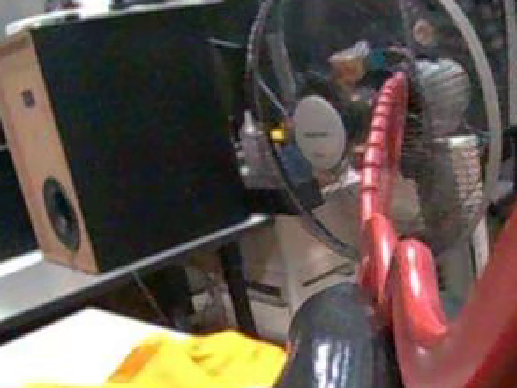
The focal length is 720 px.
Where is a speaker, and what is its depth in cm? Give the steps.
Location: (62, 90)
Endpoints: (99, 17), (145, 256)
Size in pixels = sqrt((145 - 99)**2 + (256 - 17)**2) = 243 px
Physical size ~ 34.4 cm
Distance = focal length * physical size / size in pixels = 720 * 34.4 / 243 = 101.9 cm
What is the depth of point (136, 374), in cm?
61.4
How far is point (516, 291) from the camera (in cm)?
5.3
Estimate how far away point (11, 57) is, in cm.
101.0
